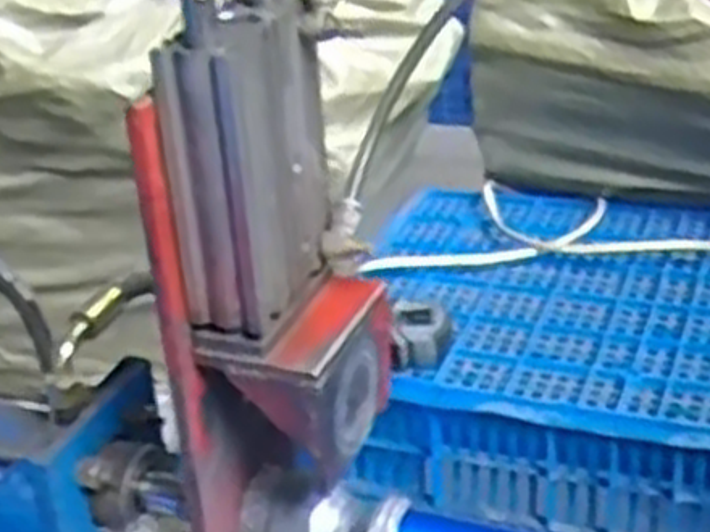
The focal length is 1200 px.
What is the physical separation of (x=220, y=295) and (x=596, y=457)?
0.598 metres

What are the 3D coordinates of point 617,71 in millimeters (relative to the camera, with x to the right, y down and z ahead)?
(266, -197, 1258)

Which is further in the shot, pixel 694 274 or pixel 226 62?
pixel 694 274

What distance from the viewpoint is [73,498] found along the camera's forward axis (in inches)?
26.12

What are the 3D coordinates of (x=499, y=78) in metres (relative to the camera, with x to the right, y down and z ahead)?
(0.156, -0.204, 1.334)

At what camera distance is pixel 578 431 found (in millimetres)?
1057

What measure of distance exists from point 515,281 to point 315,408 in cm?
72.5

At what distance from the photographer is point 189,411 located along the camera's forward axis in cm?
58.8

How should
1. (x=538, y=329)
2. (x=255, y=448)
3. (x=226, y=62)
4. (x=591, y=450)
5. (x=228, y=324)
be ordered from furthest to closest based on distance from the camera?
(x=538, y=329), (x=591, y=450), (x=255, y=448), (x=228, y=324), (x=226, y=62)

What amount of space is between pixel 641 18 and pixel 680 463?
0.440 m

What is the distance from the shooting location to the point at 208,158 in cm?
52.5

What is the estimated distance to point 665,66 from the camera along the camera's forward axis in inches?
48.42

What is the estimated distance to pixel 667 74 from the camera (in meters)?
1.234

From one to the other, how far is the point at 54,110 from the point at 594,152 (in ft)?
1.989

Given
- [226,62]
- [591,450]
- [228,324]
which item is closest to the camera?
[226,62]

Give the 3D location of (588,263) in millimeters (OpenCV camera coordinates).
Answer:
(246, -2, 1296)

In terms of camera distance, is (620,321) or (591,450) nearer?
(591,450)

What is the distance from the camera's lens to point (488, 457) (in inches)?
43.76

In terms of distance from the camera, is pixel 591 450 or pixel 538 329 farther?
pixel 538 329

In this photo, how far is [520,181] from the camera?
1.422m

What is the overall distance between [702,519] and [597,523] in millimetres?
90

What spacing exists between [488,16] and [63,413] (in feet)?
2.519

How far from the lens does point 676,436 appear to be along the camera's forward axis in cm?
101.9
